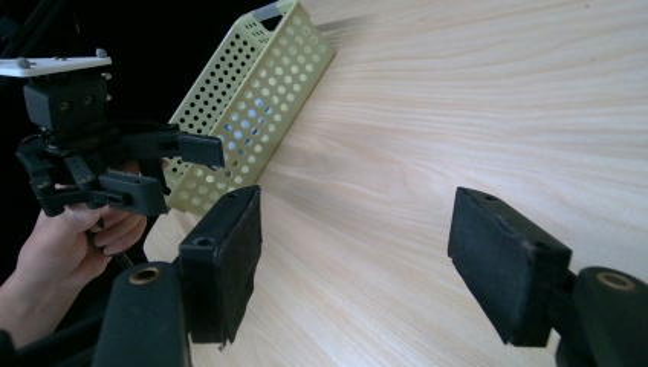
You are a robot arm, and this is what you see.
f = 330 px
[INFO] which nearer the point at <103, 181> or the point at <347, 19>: The point at <103, 181>.
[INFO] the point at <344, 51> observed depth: 42cm.
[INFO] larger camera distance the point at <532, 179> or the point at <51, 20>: The point at <51, 20>.
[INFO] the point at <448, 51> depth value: 29cm.
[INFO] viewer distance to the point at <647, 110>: 17cm.
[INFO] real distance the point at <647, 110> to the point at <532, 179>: 6cm.
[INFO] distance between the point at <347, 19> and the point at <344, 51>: 7cm.
